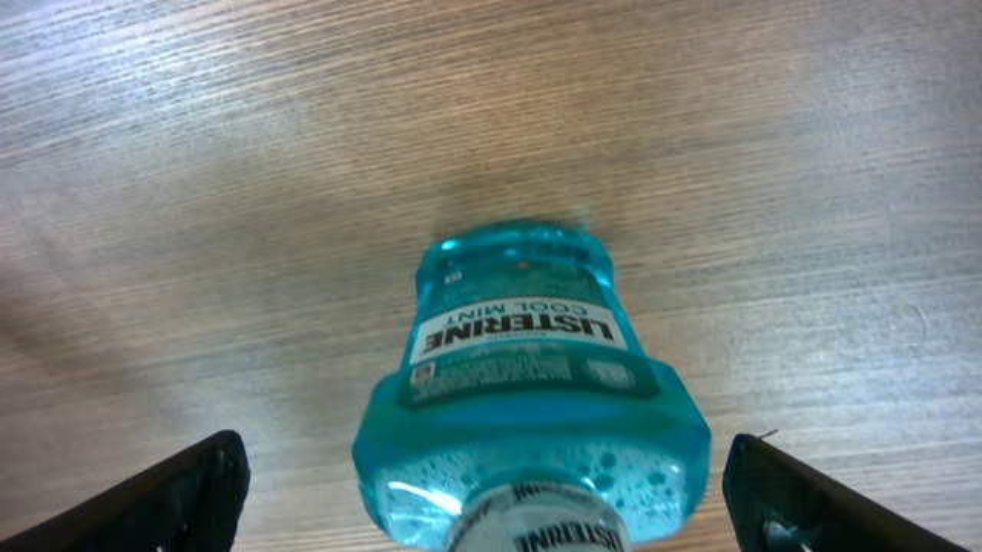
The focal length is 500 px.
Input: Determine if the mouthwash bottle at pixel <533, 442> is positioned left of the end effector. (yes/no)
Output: No
